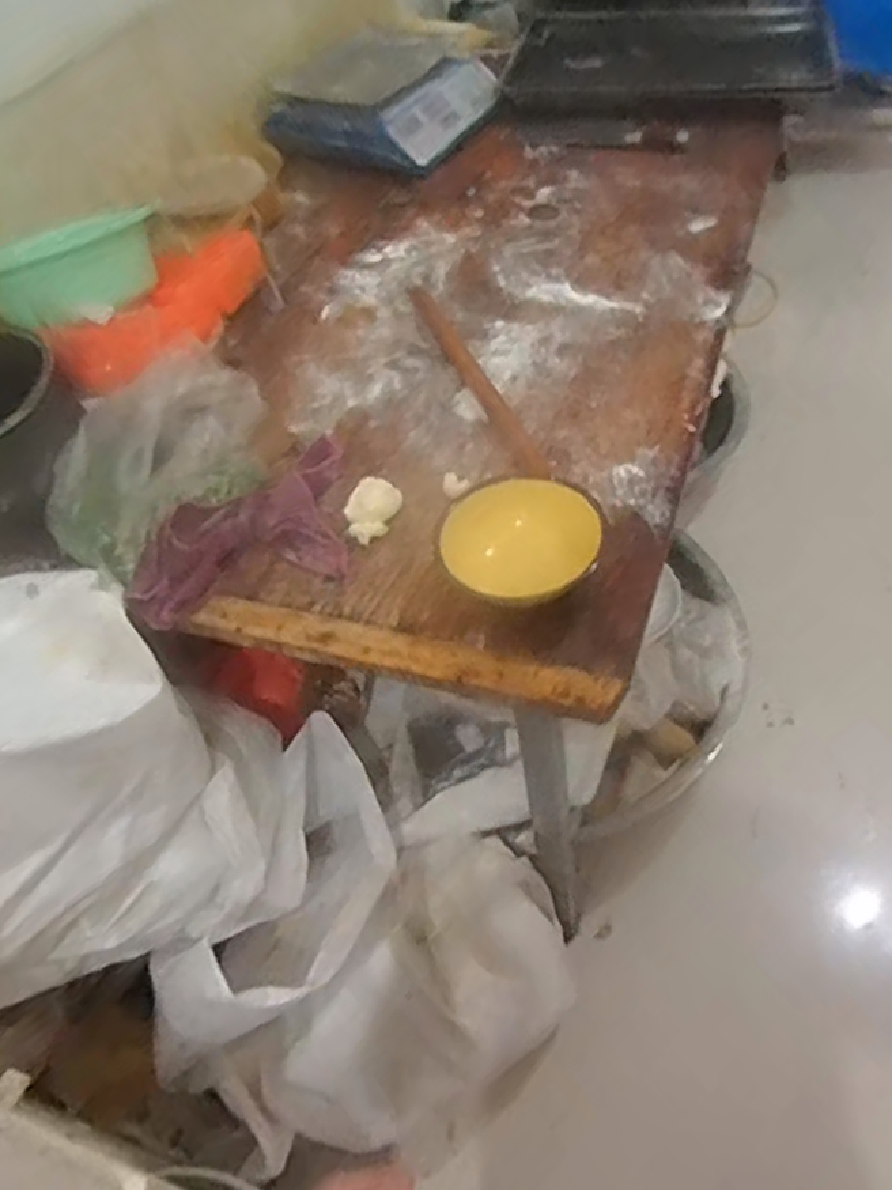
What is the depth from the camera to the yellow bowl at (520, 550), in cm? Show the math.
Edges: (437, 541), (603, 541)
True span parallel to the image plane: about 15.1 cm
Apparent span = 603 - 437 = 166 px
Focal length: about 870 px
Depth = focal length * true span / apparent span = 870 * 15.1 / 166 = 79.1 cm
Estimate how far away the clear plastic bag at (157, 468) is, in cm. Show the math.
Edges: (51, 534), (253, 381)
True span parallel to the image plane: about 24.7 cm
Apparent span = sqrt((253 - 51)^2 + (534 - 381)^2) = 253 px
Depth = focal length * true span / apparent span = 870 * 24.7 / 253 = 84.9 cm
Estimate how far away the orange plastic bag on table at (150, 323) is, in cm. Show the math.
Edges: (56, 362), (265, 256)
True span parallel to the image plane: about 24.4 cm
Apparent span = sqrt((265 - 56)^2 + (362 - 256)^2) = 234 px
Depth = focal length * true span / apparent span = 870 * 24.4 / 234 = 90.7 cm
